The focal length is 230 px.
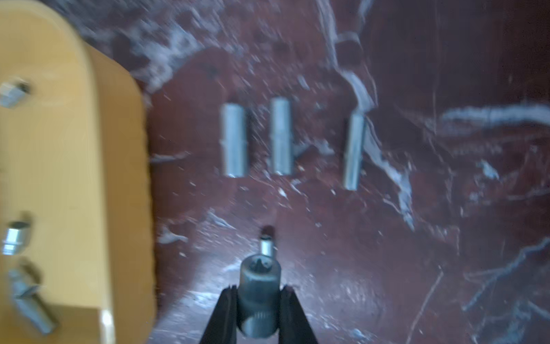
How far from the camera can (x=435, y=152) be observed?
0.557ft

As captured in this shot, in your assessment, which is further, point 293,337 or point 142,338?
point 142,338

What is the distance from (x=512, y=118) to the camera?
16.5 cm

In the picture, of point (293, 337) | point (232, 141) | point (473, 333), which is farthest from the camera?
point (473, 333)

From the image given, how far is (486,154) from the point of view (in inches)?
6.61

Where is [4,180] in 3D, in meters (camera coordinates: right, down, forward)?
(-0.232, 0.007, 0.179)

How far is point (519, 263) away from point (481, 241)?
0.027 m

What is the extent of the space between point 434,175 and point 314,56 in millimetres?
114

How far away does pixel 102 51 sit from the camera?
0.576ft

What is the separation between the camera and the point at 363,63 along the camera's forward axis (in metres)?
0.167

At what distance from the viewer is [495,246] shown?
0.568ft

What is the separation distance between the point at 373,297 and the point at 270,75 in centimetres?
17.2

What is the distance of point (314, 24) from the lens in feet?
0.545

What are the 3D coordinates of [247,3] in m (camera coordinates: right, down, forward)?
(-0.021, -0.116, 0.167)

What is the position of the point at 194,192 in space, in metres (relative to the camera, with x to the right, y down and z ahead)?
(-0.065, 0.015, 0.182)

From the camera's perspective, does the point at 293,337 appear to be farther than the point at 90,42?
No

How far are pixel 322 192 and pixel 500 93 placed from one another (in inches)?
5.08

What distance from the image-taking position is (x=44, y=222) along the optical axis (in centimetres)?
18.6

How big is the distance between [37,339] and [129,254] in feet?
0.471

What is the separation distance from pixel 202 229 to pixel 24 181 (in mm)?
163

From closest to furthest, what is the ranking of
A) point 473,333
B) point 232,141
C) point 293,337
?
1. point 293,337
2. point 232,141
3. point 473,333

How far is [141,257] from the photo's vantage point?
6.32 inches
